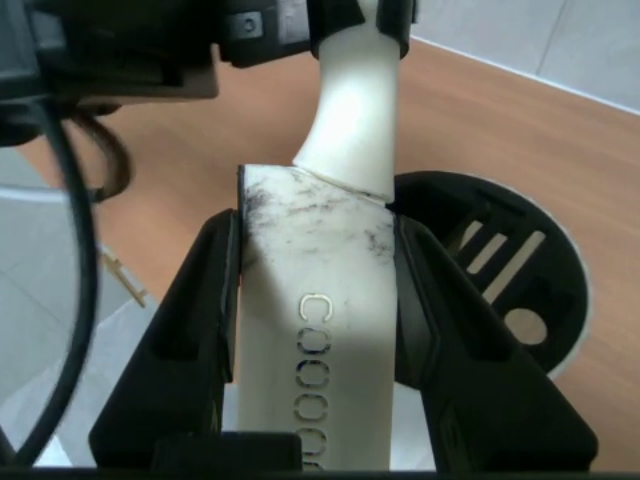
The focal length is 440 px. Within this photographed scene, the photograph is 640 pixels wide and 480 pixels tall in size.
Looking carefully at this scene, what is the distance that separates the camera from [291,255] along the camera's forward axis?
0.12 m

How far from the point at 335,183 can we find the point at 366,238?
1.8cm

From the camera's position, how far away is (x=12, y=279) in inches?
42.30

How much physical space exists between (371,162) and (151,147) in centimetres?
61.4

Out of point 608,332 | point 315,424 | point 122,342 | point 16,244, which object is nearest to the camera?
point 315,424

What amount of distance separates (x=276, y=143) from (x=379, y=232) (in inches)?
21.54

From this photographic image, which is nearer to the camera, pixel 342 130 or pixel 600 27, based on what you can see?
pixel 342 130

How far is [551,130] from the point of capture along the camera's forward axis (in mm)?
634

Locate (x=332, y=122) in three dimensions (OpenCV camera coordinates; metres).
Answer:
(0.003, -0.035, 0.129)

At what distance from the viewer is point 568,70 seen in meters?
0.63

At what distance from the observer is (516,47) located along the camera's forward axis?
657 millimetres

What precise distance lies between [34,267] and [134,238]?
762 millimetres

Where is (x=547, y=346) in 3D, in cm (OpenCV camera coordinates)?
(11.0, 5.2, 22.1)

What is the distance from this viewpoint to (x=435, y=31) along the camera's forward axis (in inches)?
28.62

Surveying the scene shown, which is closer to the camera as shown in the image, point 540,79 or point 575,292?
point 575,292

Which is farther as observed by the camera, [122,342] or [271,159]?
[122,342]

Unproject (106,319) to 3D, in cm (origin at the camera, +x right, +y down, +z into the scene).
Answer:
(-71.4, 26.5, 139.3)

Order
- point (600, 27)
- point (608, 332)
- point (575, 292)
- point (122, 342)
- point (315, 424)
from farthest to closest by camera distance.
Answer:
point (122, 342) > point (600, 27) > point (608, 332) > point (575, 292) > point (315, 424)

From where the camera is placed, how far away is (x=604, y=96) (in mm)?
620

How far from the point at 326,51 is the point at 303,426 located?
108 mm

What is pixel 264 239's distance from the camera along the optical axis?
0.402 feet

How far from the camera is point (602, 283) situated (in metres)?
0.47

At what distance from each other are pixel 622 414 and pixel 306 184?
0.41m
